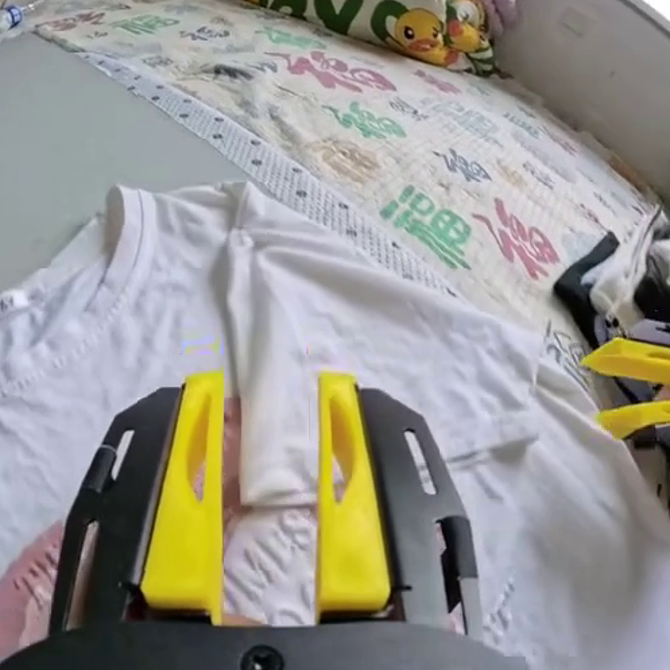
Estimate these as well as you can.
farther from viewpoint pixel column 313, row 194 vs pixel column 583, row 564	Pixel column 313, row 194.
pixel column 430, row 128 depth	59 centimeters.
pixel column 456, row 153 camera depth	56 centimeters.
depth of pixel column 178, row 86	46 centimeters.
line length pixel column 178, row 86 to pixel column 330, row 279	43 centimeters.
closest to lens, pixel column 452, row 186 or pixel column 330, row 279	Pixel column 330, row 279.
